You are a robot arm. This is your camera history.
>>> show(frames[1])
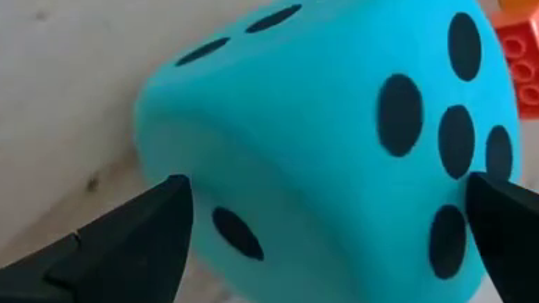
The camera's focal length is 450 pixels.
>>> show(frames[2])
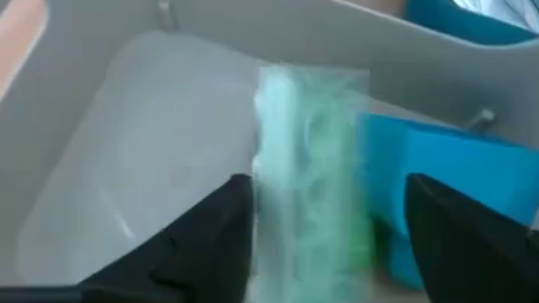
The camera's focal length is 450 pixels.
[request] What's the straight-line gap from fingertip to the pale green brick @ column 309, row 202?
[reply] 0.2 inches
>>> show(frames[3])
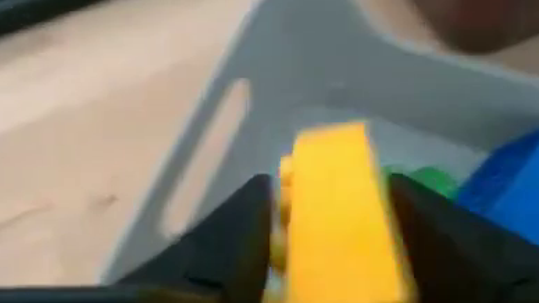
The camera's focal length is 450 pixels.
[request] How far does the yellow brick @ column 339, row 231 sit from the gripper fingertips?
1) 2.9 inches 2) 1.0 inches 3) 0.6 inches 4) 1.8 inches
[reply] 2)
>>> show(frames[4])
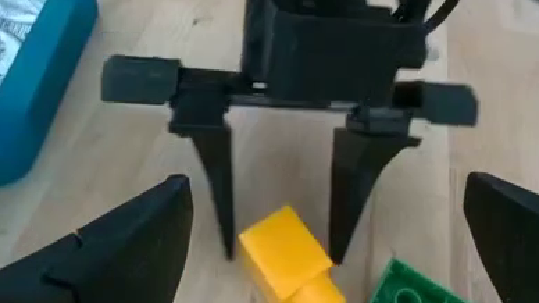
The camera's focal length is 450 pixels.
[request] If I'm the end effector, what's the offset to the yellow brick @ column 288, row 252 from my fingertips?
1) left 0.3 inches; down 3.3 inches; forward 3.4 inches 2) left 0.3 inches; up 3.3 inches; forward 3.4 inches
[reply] 1)
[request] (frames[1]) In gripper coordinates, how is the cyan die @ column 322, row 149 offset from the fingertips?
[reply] Left 0.1 inches; up 0.8 inches; back 0.8 inches
